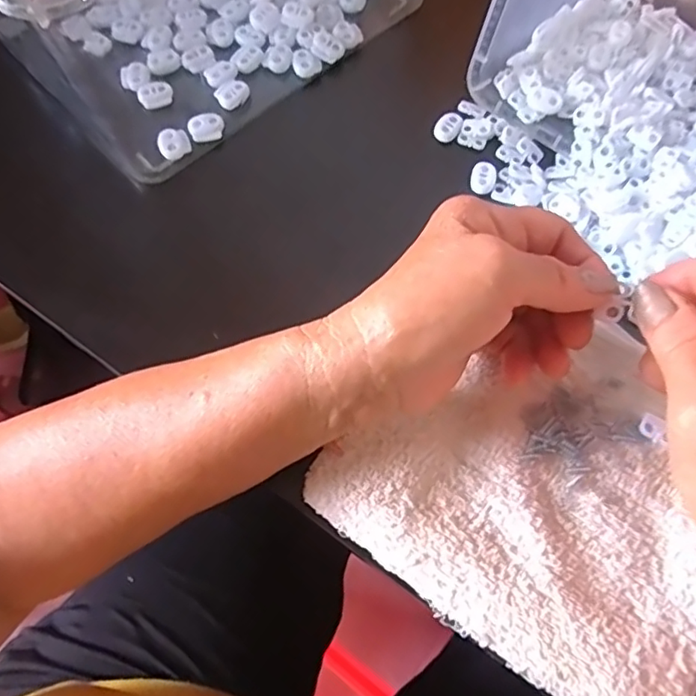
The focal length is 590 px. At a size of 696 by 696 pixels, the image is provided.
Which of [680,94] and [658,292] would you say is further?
[680,94]

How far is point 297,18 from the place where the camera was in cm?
41.2

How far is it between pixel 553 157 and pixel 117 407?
303mm

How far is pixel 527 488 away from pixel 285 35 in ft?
1.098

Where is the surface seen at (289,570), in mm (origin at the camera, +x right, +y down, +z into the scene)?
(-45, 169, 450)

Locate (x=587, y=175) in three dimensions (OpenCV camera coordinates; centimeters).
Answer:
(14.8, -10.7, 36.6)

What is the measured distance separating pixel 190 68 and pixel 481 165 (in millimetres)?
206

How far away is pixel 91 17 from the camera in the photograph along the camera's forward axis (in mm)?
409

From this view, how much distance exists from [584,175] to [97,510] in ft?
1.081

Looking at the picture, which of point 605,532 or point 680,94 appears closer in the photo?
point 605,532

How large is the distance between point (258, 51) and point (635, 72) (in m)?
0.251

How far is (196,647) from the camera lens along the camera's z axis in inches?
16.48

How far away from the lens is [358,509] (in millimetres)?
280

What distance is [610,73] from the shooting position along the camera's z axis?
1.279ft

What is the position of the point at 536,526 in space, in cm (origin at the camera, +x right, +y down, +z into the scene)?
(8.8, 8.3, 27.7)

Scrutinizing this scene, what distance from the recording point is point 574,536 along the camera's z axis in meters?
0.279

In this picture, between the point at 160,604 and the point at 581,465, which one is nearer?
the point at 581,465

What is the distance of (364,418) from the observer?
25.2cm

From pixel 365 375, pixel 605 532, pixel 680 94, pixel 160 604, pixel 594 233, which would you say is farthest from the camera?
pixel 160 604

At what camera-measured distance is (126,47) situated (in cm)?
41.3

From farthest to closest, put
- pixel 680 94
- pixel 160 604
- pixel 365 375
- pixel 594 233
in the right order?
pixel 160 604 → pixel 680 94 → pixel 594 233 → pixel 365 375

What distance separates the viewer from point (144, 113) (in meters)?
0.387

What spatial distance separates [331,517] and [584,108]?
0.297 metres
